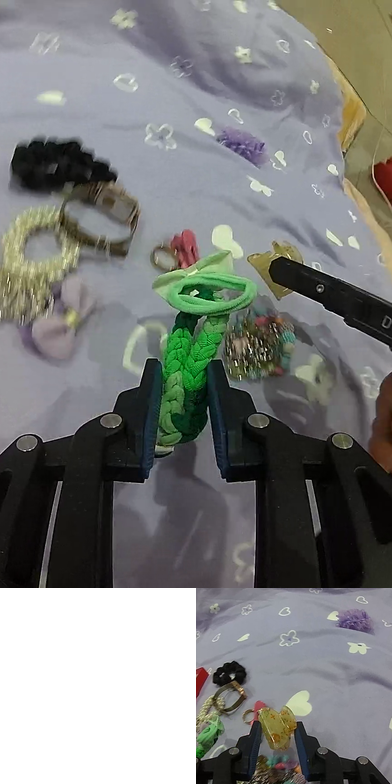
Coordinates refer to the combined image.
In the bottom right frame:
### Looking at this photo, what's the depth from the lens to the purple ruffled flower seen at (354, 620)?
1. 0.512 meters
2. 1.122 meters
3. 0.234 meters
3

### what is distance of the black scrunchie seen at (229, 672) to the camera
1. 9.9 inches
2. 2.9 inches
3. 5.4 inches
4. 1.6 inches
1

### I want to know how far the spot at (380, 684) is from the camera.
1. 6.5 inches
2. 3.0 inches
1

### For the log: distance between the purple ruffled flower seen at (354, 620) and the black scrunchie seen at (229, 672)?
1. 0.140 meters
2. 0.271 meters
2

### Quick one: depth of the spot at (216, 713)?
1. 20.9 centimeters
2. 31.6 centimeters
1

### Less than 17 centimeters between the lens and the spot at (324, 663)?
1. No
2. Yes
1

